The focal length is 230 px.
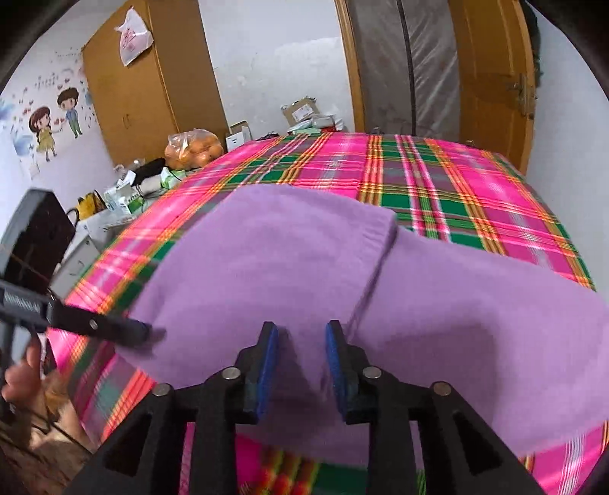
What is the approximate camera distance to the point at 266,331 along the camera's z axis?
0.371 ft

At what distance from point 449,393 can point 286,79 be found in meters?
1.708

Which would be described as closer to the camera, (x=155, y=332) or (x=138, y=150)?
(x=155, y=332)

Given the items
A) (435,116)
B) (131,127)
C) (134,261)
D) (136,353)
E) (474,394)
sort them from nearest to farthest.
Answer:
(474,394), (136,353), (134,261), (131,127), (435,116)

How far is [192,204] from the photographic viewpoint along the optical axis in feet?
1.177

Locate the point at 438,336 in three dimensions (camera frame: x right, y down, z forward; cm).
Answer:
(8.4, 4.3, 12.2)

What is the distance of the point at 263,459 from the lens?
95 millimetres

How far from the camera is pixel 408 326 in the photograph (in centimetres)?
13.0

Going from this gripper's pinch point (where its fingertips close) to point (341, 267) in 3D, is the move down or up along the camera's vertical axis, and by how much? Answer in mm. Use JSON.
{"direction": "up", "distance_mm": 36}

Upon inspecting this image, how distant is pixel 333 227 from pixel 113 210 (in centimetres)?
116.8

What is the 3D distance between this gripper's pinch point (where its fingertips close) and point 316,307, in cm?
2.0

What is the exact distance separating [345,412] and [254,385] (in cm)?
3.3

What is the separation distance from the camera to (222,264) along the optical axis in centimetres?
17.9

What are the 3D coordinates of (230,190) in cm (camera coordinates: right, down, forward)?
(-12.0, -12.6, 36.4)

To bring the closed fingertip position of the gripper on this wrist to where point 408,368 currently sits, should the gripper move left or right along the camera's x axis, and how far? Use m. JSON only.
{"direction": "right", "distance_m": 0.061}

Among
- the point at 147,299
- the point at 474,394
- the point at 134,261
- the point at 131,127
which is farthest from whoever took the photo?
the point at 131,127

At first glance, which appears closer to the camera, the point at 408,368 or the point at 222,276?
the point at 408,368

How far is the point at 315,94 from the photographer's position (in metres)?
1.225

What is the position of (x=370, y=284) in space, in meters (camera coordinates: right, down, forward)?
(0.044, 0.012, 0.147)

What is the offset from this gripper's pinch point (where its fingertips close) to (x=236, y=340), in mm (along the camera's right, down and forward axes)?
(-42, 10, 9)

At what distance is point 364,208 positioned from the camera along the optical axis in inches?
7.30

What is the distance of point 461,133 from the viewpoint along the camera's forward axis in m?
1.225

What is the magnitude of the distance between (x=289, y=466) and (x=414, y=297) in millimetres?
128

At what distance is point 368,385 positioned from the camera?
73mm

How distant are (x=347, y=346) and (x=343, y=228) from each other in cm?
10.5

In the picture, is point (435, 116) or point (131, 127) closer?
point (131, 127)

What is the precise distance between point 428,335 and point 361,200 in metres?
0.188
